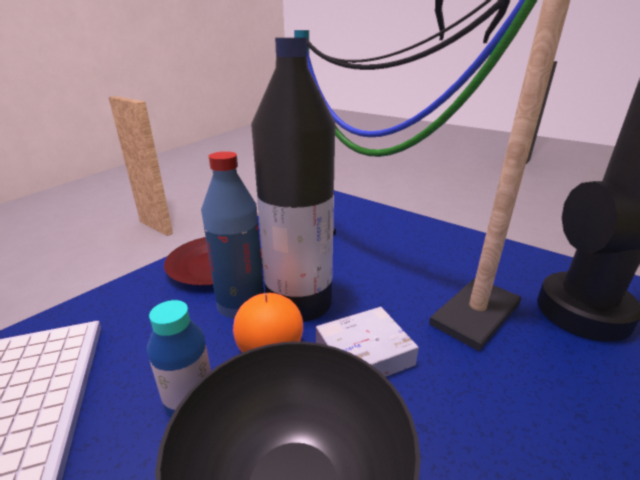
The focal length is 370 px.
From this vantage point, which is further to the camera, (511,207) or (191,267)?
(191,267)

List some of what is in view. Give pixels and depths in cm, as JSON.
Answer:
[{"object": "bottle", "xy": [295, 182], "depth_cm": 37.6}, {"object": "box", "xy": [371, 340], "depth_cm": 39.7}]

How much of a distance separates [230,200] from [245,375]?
0.18 m

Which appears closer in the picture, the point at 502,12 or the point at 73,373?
the point at 73,373

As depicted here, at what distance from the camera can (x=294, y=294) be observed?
0.44 metres

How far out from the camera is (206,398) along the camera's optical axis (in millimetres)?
303

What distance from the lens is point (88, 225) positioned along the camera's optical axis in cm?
205.7

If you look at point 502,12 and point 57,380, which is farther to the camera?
point 502,12

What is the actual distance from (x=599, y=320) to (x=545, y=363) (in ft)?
0.27

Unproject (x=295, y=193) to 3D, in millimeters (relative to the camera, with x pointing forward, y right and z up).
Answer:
(381, -25, 48)

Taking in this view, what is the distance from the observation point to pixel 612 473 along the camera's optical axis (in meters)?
0.30

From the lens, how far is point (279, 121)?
35.3cm

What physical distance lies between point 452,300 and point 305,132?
0.29 meters

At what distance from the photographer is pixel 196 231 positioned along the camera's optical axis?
2.00m

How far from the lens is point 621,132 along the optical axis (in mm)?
380

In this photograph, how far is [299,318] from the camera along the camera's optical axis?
1.299 feet

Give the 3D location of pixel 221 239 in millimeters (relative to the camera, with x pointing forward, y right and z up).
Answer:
(416, -110, 1)

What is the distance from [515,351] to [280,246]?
290 mm
